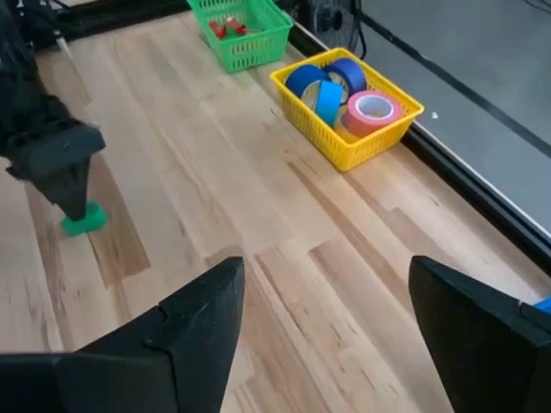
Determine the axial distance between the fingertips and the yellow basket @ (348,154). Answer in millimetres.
288 millimetres.

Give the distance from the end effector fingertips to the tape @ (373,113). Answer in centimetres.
35.4 centimetres.

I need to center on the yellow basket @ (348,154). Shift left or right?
Right.

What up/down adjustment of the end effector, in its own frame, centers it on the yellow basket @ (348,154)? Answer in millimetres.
30 millimetres down.

